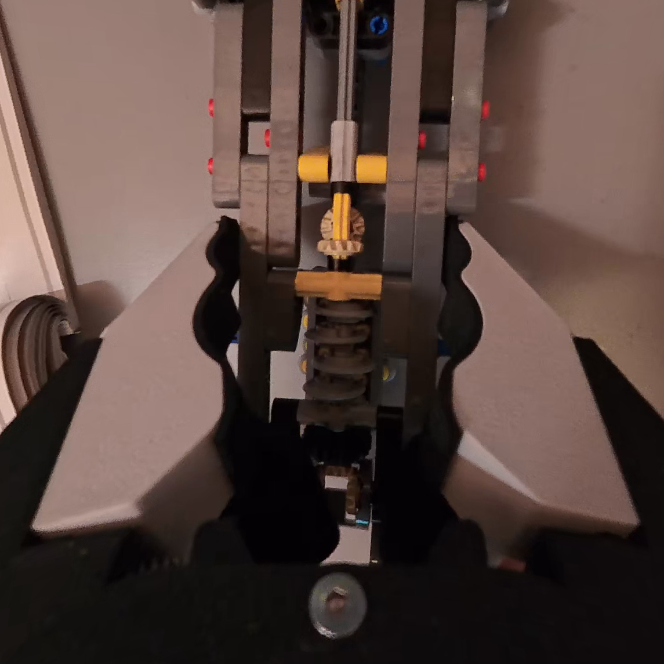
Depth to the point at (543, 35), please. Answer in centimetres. roughly 14.5 centimetres
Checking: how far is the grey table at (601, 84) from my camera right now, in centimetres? roughly 14.5 centimetres
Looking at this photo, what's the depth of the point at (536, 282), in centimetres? roughly 16.0 centimetres
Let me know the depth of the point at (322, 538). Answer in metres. roughly 0.123 metres
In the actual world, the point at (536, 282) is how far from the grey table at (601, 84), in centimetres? roughly 6.9 centimetres
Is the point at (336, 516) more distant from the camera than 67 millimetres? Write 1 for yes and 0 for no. 1
